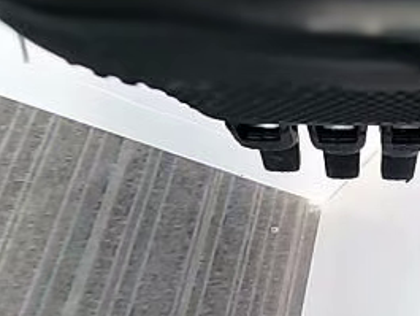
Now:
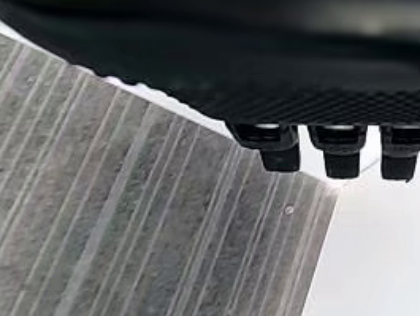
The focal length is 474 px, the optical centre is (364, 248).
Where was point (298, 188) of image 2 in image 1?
[281, 208]
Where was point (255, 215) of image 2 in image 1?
[241, 238]
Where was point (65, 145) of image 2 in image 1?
[43, 188]
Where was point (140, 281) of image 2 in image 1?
[131, 315]
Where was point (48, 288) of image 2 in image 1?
out of view
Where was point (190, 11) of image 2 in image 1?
on the gripper
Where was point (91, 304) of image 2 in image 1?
out of view
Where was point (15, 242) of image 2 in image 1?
out of view
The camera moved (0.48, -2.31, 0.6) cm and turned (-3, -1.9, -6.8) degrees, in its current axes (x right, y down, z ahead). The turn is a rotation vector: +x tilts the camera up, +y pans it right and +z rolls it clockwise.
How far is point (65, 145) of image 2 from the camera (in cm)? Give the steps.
In image 1: (43, 188)
Lens distortion: small
Without the rotation = (43, 188) rotated by (3, 1.9, 6.8) degrees = (73, 128)
Shift in y = 128 - 145 = -17 px
Pixels from centre = 128 - 248 = -120 px
Depth = (focal length * move down - pixels from centre * move ahead) / shift = (474 * (-2.31) - (-120) * 0.6) / (-17) = (-1094.94 - (-72)) / (-17) = -1022.94 / (-17) = 60.2 cm
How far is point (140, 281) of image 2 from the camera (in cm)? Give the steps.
In image 1: (131, 315)
Lens distortion: small
Without the rotation = (131, 315) rotated by (3, 1.9, 6.8) degrees = (146, 263)
Shift in y = 263 - 281 = -18 px
Pixels from centre = 263 - 248 = 15 px
Depth = (focal length * move down - pixels from centre * move ahead) / shift = (474 * (-2.31) - 15 * 0.6) / (-18) = (-1094.94 - 9) / (-18) = -1103.94 / (-18) = 61.3 cm
